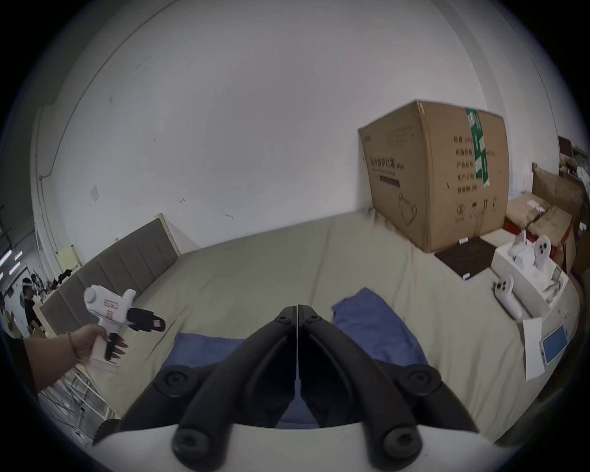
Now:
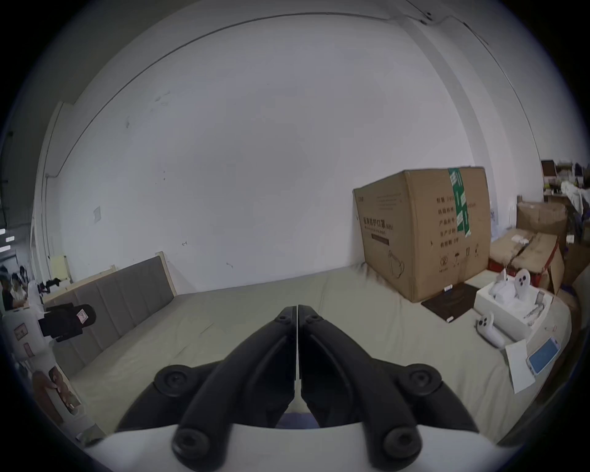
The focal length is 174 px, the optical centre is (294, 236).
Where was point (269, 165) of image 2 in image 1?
[263, 106]
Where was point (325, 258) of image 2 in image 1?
[330, 203]
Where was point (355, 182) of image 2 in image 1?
[360, 121]
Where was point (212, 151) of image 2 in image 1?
[200, 101]
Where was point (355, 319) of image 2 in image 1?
[361, 268]
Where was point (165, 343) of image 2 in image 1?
[167, 306]
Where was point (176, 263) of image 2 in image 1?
[176, 222]
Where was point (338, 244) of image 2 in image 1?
[344, 187]
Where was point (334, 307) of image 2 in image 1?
[339, 254]
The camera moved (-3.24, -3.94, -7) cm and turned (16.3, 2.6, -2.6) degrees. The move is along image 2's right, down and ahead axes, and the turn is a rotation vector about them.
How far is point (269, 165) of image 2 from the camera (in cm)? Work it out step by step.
Same point in image 1: (263, 106)
Lens distortion: too large to triangulate
Estimated depth: about 107.2 cm
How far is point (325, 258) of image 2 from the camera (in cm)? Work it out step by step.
Same point in image 1: (330, 203)
Lens distortion: small
Corrected for the turn = (330, 203) rotated by (-16.3, -2.6, 2.6) degrees = (322, 254)
Shift in y = 254 - 258 = -4 px, too small to triangulate
Estimated depth: about 114.5 cm
